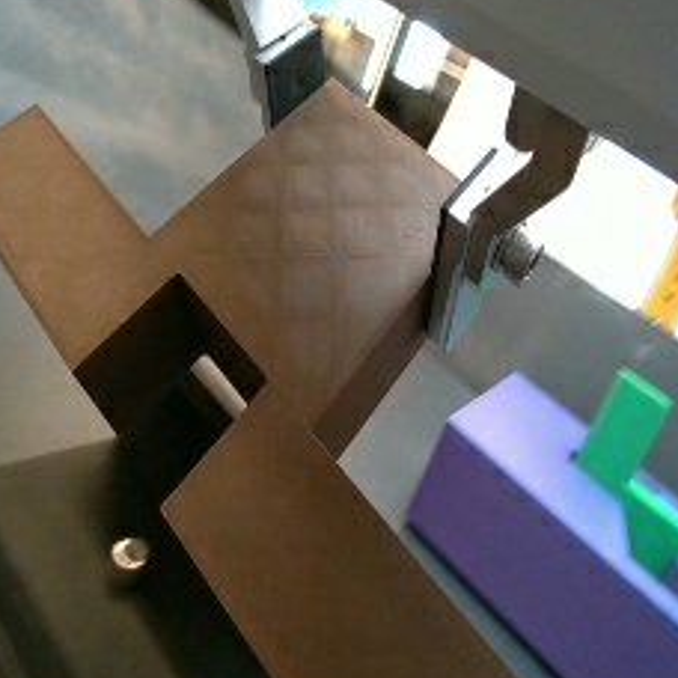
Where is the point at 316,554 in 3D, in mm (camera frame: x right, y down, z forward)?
(-4, 32, 91)

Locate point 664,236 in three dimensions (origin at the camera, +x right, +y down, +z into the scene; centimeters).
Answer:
(37.4, -8.9, 52.5)

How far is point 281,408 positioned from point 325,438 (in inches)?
0.54

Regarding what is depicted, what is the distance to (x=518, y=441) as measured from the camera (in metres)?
0.278

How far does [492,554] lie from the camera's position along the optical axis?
0.235 metres

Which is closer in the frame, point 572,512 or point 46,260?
point 46,260

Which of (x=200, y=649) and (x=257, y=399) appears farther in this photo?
(x=200, y=649)

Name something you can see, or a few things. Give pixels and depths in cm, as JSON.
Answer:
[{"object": "dark fixture", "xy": [75, 596], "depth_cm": 13.2}]

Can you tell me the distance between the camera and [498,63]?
73 millimetres

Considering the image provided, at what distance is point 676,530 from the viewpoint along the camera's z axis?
0.278 m

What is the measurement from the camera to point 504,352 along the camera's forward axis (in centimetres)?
52.1

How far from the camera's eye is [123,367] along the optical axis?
0.119m

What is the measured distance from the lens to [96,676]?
11.9 cm

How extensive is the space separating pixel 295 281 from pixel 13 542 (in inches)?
3.98

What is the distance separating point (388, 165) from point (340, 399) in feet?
0.189

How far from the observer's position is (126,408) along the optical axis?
0.416ft

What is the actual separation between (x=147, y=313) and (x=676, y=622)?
0.232 m

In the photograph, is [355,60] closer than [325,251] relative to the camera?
No
